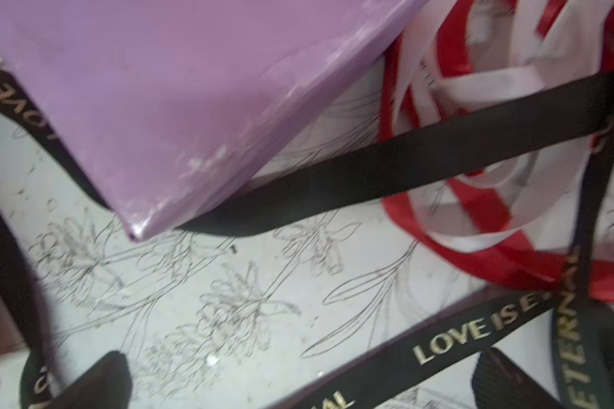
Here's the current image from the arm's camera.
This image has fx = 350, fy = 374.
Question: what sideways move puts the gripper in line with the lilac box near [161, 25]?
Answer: 46 mm to the left

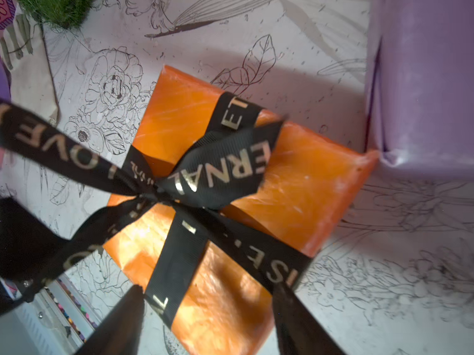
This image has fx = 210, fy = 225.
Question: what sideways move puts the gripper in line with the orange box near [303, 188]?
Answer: 43 mm to the right

